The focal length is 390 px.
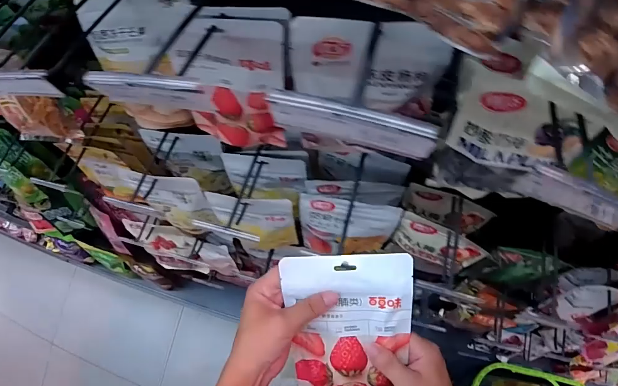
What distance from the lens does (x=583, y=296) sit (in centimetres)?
54.9

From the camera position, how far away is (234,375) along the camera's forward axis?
348 mm

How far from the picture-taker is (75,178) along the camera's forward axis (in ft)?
2.837

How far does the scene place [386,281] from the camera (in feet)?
1.217

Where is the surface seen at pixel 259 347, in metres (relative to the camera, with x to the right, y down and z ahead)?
(-0.049, 0.148, 0.352)

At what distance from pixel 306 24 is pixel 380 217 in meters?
0.348

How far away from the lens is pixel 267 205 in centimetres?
59.9

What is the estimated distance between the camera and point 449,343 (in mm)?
967

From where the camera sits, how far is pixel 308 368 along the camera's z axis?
413 millimetres

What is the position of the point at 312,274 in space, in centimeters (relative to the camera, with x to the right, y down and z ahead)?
(0.4, 8.2, 38.1)

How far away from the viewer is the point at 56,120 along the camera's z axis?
489 millimetres

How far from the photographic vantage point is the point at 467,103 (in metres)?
0.354

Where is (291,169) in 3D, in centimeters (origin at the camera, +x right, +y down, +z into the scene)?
(-2.8, -3.8, 63.4)
